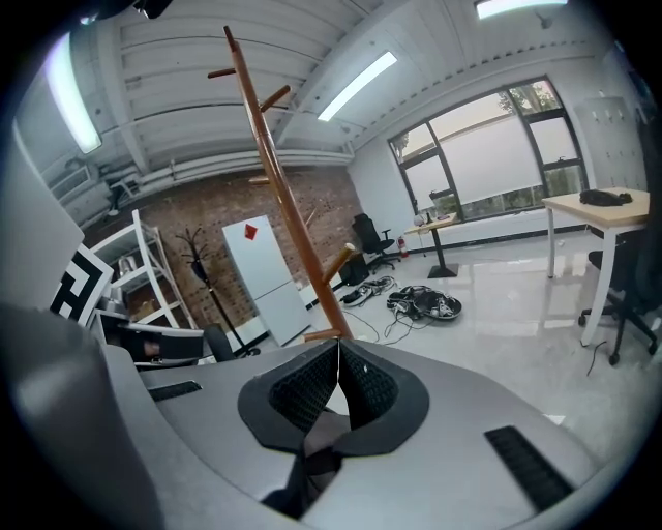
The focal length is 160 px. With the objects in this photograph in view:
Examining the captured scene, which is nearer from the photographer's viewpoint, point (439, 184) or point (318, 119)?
point (318, 119)

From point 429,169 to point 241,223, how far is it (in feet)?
10.73

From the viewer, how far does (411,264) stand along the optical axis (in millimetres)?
2644

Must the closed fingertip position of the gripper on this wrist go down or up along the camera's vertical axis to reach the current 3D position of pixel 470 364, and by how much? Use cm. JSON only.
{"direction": "down", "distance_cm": 56.0}

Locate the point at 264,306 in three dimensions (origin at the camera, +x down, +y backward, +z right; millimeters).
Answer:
(451, -1556, -800)

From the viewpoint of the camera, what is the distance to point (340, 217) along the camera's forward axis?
3.16 meters

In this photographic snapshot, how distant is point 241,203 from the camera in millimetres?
1956

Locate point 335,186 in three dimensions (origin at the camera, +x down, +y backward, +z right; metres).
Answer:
(-1.683, -3.158, -0.067)

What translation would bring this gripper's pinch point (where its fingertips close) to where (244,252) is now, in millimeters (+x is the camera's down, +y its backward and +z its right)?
(-186, -1355, -960)

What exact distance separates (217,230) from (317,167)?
2256 mm

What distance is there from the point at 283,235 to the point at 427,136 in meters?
3.21

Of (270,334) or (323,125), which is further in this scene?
(323,125)

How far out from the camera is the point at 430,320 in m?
1.22

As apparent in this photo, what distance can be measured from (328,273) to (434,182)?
11.019 feet

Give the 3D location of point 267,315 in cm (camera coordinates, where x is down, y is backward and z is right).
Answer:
(54.6, -156.7, -77.4)

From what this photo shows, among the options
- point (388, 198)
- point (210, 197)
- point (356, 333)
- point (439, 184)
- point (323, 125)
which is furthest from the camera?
point (388, 198)

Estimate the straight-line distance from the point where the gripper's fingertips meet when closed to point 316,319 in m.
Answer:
2.12

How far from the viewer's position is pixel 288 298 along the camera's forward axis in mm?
1746

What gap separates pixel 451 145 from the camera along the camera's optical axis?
2.02m

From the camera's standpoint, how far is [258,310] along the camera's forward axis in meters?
1.58

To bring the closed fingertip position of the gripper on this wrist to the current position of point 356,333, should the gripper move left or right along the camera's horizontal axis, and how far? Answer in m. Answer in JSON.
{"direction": "right", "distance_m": 0.182}

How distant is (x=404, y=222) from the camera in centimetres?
314.7

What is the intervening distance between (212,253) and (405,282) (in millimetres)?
2635

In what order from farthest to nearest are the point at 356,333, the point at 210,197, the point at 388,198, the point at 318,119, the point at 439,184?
1. the point at 388,198
2. the point at 439,184
3. the point at 318,119
4. the point at 210,197
5. the point at 356,333

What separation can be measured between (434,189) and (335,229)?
2125 millimetres

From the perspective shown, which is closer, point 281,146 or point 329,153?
point 281,146

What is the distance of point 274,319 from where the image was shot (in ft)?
5.31
